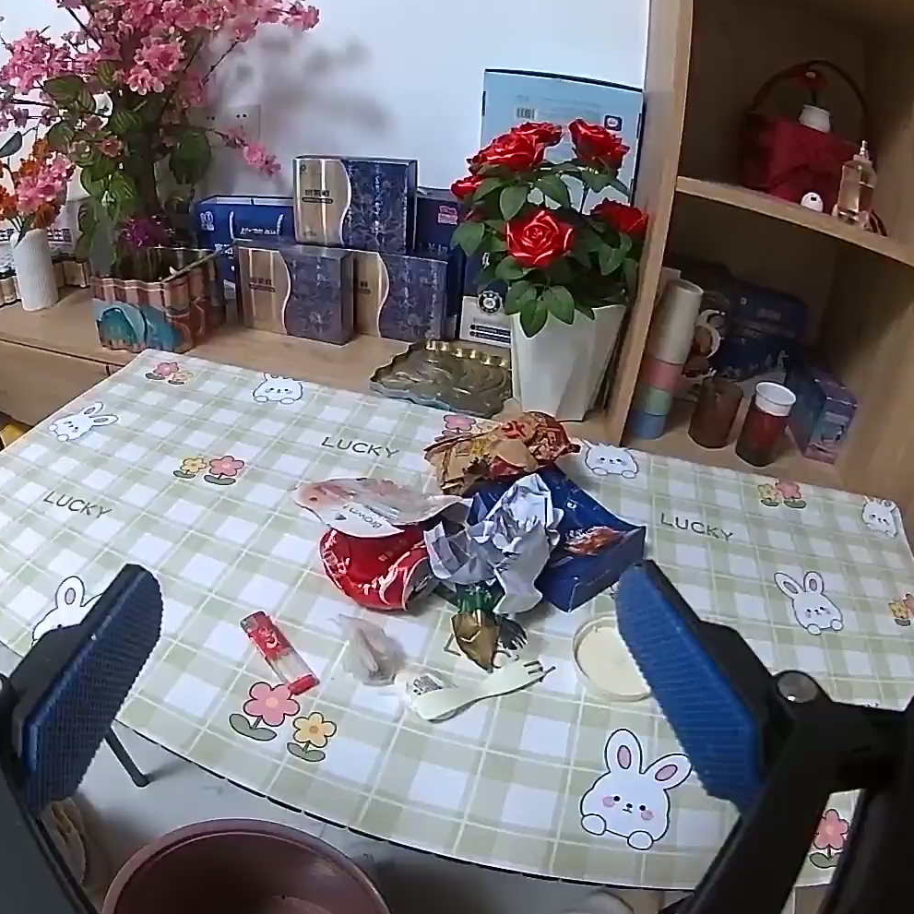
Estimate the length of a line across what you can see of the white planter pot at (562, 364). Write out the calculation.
Actual span: about 14.1 cm
Edges: (513, 362), (610, 362)
Span in pixels = 610 - 513 = 97 px
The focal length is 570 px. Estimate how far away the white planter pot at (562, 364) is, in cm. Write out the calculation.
Distance from the camera = focal length * actual span / span in pixels = 570 * 14.1 / 97 = 82.9 cm
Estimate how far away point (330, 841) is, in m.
0.67
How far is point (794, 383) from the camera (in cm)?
82.6
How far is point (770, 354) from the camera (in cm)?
86.8
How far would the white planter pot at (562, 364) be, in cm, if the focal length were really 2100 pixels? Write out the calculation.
Distance from the camera = focal length * actual span / span in pixels = 2100 * 14.1 / 97 = 305.3 cm
